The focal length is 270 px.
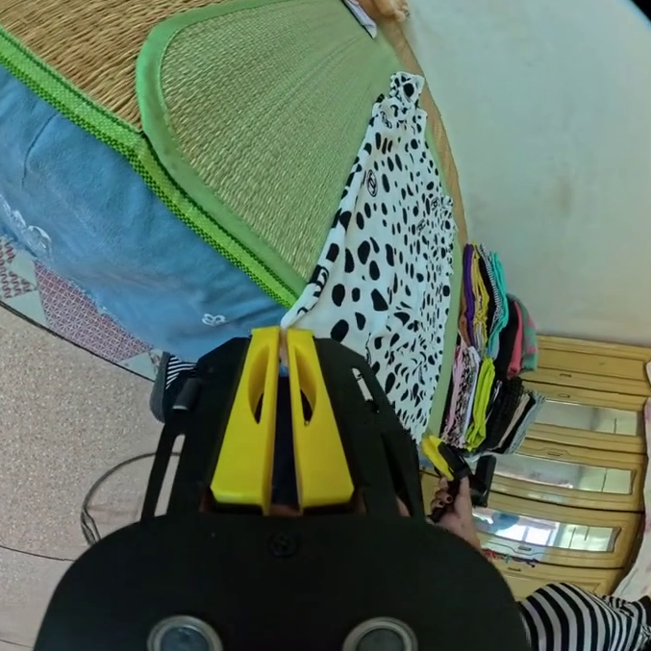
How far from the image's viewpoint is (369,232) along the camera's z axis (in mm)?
342

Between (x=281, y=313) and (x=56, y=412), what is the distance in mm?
666

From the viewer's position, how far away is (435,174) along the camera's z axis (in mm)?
681

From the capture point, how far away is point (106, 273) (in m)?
0.185

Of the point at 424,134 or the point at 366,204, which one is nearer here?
the point at 366,204

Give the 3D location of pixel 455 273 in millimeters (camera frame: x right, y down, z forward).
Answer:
(494, -196, 966)

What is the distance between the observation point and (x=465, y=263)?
1.146 m

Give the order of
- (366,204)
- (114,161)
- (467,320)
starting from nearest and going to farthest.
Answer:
(114,161) < (366,204) < (467,320)

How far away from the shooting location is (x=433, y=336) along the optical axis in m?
0.647

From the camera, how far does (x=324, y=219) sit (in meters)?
0.256

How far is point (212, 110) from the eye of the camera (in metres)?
0.138

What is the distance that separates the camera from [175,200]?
134 millimetres

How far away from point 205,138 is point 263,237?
81 millimetres

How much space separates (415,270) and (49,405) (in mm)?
885

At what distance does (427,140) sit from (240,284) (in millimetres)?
738

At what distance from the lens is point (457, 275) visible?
1.021 m

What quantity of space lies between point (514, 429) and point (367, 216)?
1.533 metres

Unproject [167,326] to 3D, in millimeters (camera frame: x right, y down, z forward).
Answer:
(-171, 0, 262)

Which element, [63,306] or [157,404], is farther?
[157,404]

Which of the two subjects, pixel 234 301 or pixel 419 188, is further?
pixel 419 188

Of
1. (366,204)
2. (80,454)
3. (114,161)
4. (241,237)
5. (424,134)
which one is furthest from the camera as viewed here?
(424,134)

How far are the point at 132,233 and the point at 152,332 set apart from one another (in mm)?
186

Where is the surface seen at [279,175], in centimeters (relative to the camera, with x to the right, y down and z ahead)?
(-3.4, -12.3, 20.0)
